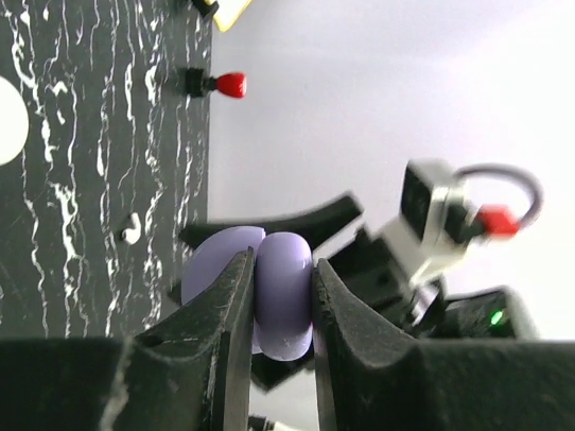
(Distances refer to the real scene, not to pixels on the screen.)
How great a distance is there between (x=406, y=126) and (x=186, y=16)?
15.19 inches

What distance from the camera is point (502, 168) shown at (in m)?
0.687

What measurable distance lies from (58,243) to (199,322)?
0.270 metres

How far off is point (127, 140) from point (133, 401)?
0.405 meters

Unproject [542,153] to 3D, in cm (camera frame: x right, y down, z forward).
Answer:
(42.4, -10.3, 68.2)

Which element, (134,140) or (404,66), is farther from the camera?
(404,66)

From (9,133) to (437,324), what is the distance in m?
0.281

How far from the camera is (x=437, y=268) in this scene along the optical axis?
9.65 inches

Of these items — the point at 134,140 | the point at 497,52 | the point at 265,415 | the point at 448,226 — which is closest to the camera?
the point at 448,226

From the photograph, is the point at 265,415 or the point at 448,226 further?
the point at 265,415

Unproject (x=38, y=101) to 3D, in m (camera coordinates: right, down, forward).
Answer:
(-0.165, -0.076, 0.273)

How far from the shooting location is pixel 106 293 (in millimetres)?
389

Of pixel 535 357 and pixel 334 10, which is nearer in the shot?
pixel 535 357

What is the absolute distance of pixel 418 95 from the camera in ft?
2.244

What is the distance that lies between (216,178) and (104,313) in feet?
1.275

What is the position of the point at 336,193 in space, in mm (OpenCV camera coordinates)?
(87, -38, 731)

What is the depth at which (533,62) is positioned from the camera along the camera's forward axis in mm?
656

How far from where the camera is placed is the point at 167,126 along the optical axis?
50.5 cm

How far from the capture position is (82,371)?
0.033 m

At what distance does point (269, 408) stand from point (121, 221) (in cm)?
61.3

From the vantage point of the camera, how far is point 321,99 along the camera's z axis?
0.699m

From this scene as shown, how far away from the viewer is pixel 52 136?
291 mm

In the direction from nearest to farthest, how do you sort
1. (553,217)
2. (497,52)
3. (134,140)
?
(134,140) → (497,52) → (553,217)
